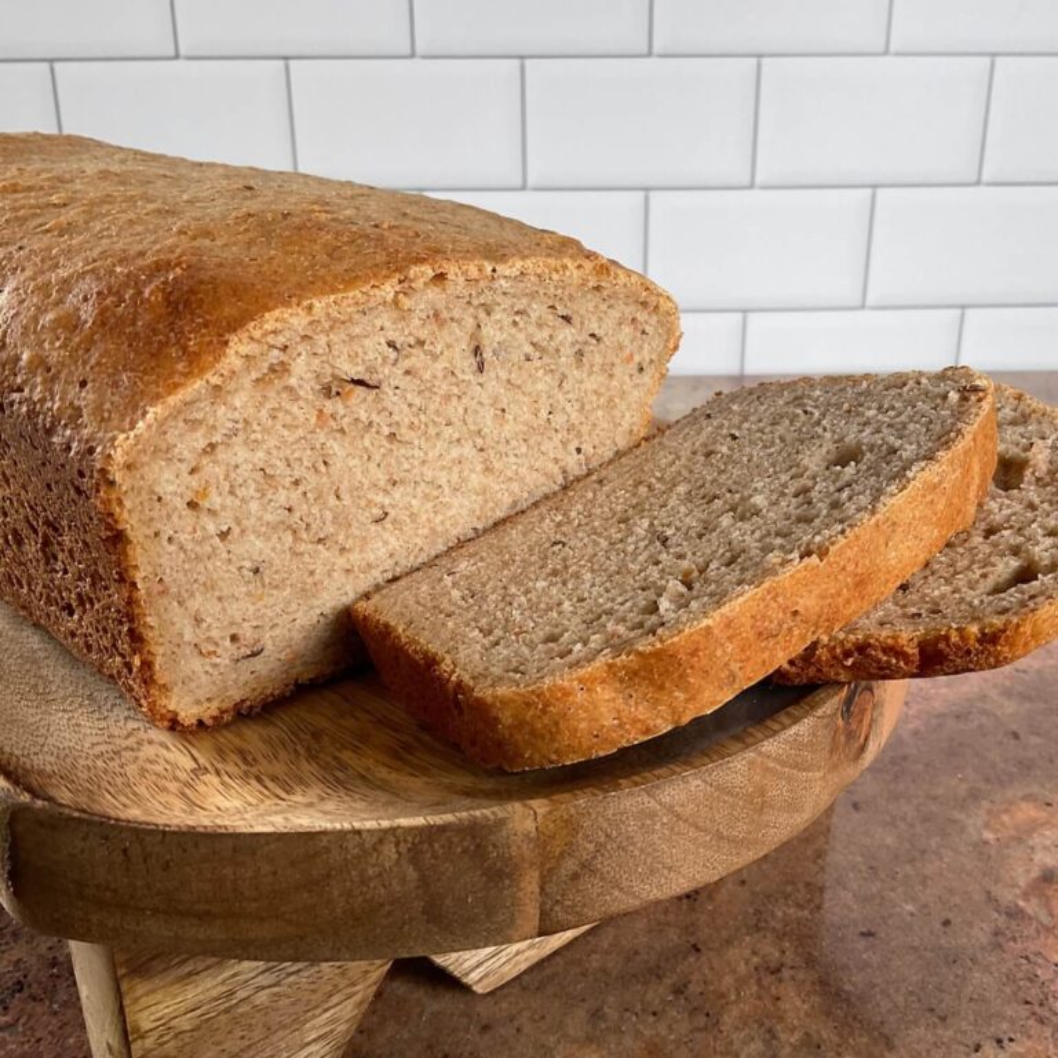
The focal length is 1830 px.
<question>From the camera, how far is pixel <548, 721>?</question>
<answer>25.4 inches</answer>
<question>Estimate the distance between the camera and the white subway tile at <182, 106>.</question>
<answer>48.1 inches</answer>
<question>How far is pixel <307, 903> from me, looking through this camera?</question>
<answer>23.4 inches</answer>
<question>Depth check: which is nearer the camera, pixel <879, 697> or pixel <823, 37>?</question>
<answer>Pixel <879, 697></answer>
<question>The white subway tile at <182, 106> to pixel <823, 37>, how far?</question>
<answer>16.9 inches</answer>
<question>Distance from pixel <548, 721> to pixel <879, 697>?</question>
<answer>5.3 inches</answer>
